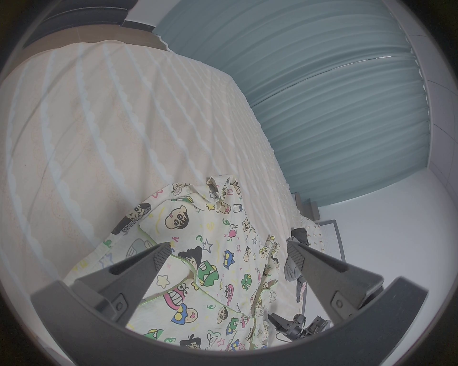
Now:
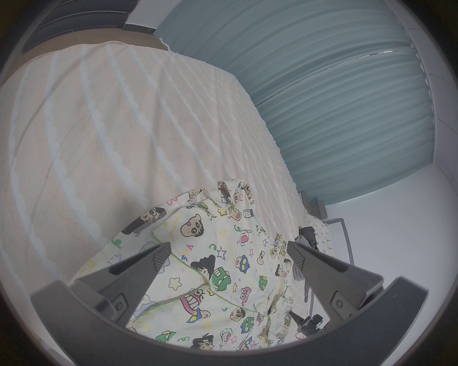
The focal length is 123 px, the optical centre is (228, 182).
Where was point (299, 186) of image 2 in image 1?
[292, 187]
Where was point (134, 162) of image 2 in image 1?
[126, 164]
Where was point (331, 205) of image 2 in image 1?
[324, 206]
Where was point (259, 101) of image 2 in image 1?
[255, 102]
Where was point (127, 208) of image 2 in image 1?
[119, 209]
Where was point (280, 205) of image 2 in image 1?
[272, 207]
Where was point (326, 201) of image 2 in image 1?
[319, 203]
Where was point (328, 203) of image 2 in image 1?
[321, 205]
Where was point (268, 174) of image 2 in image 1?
[261, 175]
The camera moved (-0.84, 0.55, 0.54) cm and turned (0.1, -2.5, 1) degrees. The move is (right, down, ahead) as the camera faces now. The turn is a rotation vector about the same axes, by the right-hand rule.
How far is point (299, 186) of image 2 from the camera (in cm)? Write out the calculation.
In image 1: (292, 187)
Lens distortion: too large to triangulate
Depth by eye ~ 157.4 cm
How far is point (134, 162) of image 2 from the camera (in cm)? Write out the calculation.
In image 1: (126, 164)
Lens distortion: too large to triangulate
Depth by eye ~ 15.8 cm
